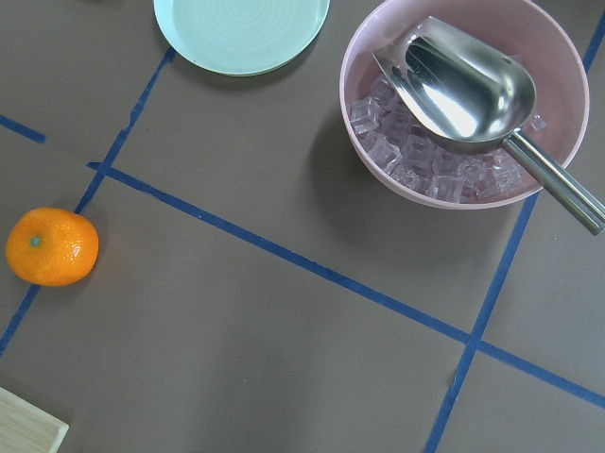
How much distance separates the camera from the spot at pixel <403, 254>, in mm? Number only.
424
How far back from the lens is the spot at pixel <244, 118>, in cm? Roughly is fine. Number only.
45
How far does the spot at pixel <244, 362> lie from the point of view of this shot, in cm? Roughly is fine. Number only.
41
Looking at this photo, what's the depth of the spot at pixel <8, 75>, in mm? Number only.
468
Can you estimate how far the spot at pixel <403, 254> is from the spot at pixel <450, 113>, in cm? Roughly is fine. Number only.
14
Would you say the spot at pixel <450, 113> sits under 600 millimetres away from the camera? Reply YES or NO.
YES.
